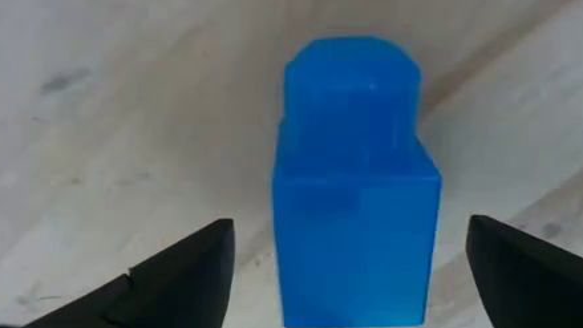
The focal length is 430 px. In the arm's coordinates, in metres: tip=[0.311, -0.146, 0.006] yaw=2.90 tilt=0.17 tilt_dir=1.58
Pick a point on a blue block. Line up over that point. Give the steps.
Blue block: pixel (353, 190)
Spot straight below the gripper: (348, 230)
Gap right in the picture ≈ -0.003 m
Gap up in the picture ≈ 0.027 m
Picture right, in the arm's axes = (cos(yaw), sin(yaw)) = (cos(2.90), sin(2.90)) = (-0.971, 0.239)
Picture up, in the arm's axes = (-sin(yaw), cos(yaw)) = (-0.239, -0.971)
Move = gap right × picture right + gap up × picture up = -0.003 × (-0.971, 0.239) + 0.027 × (-0.239, -0.971) = (-0.004, -0.027) m
New position = tip + move = (0.311, -0.146) + (-0.004, -0.027) = (0.307, -0.173) m
Length of the move = √((-0.004)² + (-0.027)²) = 0.027 m
Lined up to begin with (within 0.02 m)? 0.027 ≥ 0.02, so no
